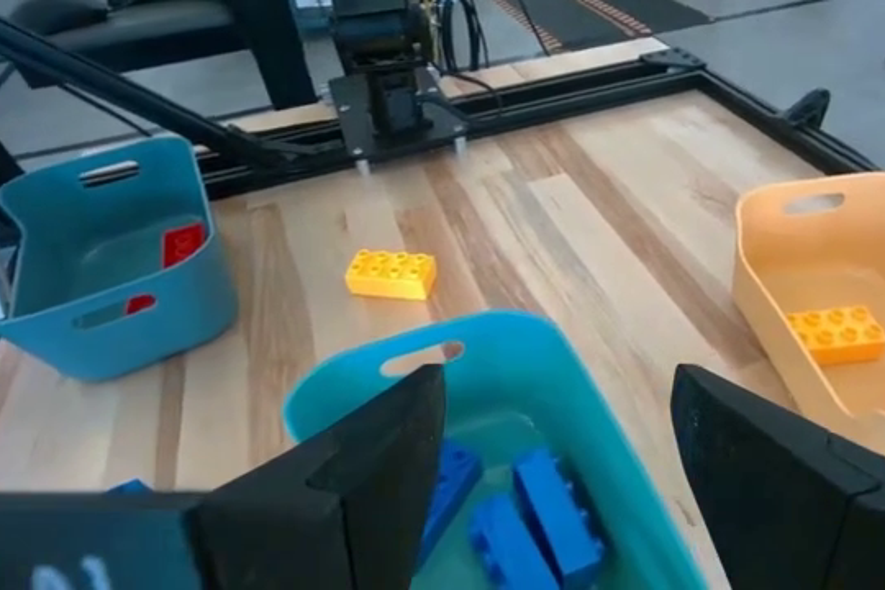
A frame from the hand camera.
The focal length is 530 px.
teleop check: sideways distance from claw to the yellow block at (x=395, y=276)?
Left 9.9 cm.
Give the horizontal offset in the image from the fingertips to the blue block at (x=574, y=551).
Right 1.9 cm.
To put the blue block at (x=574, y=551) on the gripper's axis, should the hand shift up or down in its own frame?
Down.
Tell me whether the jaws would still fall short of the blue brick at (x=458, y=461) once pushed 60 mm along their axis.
Yep.
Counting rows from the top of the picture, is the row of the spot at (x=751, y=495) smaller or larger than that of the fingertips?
Larger.
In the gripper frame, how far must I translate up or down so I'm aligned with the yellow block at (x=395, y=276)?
Down 6.9 cm.
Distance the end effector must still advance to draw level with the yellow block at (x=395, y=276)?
~28.9 cm.
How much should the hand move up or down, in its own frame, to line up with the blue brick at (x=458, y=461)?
Down 12.8 cm.
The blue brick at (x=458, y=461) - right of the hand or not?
Nope.
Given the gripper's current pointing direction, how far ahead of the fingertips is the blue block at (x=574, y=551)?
~9.1 cm.
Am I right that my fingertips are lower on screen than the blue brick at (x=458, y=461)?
Nope.
